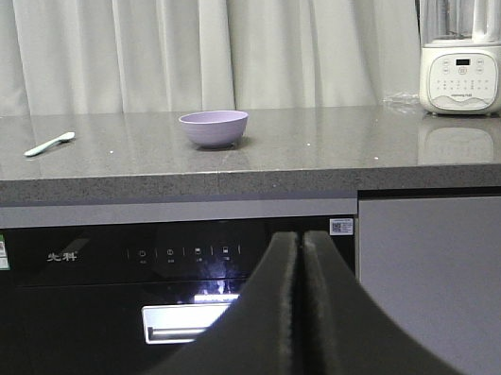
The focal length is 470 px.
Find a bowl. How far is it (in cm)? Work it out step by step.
Location: (209, 128)
Edge pixels: (183, 129), (244, 129)
Size in pixels = 244 - 183 = 61 px
True size ≈ 11.2 cm
Depth = focal length · true size / size in pixels = 470 · 11.2 / 61 = 86.3 cm
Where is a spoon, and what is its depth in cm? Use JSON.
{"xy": [70, 135], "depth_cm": 101.9}
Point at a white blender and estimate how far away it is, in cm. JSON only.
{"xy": [465, 34], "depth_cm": 115.4}
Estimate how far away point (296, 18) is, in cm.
133.2
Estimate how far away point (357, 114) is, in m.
1.22
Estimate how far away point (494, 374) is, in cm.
86.7
